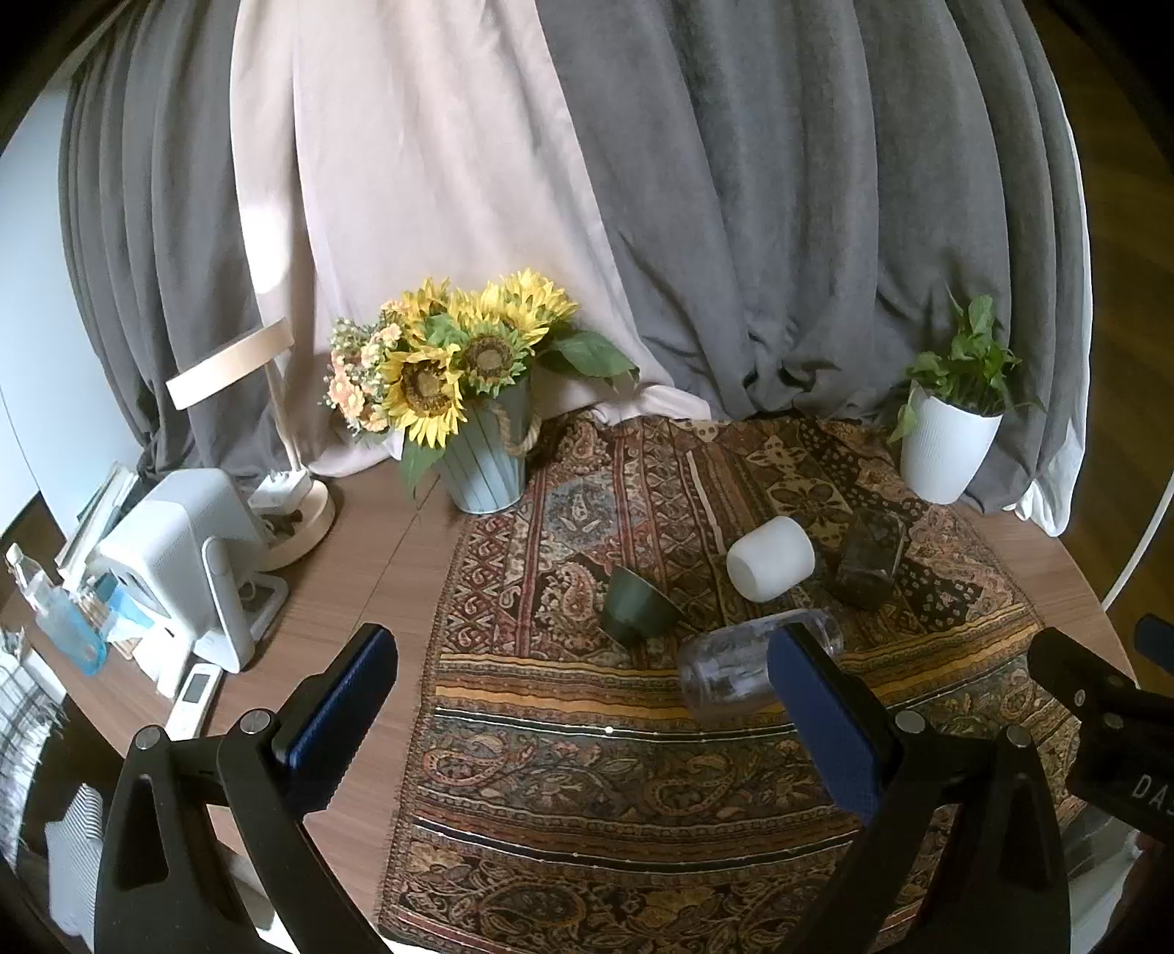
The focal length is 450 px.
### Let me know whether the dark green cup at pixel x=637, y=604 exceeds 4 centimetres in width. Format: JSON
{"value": true}

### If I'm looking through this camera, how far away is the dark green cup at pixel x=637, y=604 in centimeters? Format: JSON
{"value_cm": 35.0}

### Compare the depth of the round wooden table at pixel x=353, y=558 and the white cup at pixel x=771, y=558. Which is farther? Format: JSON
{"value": "round wooden table"}

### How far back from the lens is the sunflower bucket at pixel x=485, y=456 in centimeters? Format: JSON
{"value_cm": 49.2}

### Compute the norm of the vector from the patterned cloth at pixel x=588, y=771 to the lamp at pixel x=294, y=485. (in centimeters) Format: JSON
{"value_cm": 53.5}

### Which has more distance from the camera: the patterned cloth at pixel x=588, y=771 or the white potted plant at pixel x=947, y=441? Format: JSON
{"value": "white potted plant"}

